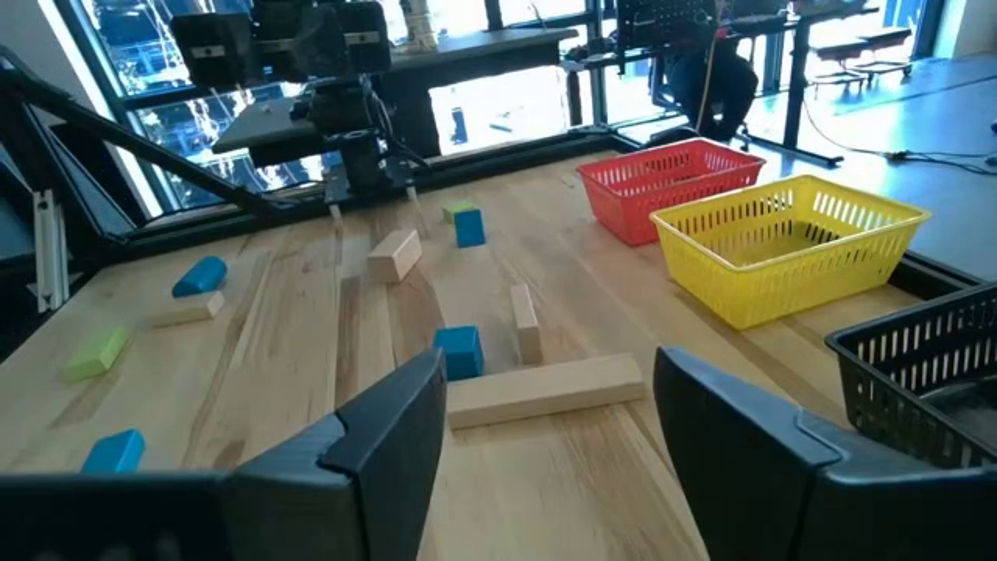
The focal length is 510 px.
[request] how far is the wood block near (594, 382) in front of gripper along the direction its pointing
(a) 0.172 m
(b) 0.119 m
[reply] a
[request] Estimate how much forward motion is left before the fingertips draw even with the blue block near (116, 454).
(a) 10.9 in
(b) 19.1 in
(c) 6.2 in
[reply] c
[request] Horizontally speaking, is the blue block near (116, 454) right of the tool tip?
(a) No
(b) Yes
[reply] a
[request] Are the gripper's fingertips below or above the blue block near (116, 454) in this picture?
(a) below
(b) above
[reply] b
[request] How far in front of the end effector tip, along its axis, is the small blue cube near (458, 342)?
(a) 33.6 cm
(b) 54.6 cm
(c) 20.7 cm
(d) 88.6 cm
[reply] c
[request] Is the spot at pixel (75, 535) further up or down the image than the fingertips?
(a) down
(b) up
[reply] a
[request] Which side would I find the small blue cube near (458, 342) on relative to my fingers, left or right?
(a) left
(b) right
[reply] a
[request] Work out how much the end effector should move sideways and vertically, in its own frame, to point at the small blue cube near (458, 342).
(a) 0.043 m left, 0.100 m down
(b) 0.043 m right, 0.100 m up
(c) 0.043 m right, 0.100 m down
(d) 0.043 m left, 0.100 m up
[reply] a
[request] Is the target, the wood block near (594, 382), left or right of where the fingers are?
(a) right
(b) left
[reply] a
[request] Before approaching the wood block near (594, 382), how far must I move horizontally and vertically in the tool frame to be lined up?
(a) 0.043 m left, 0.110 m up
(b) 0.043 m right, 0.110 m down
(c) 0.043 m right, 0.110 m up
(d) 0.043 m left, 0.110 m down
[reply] b
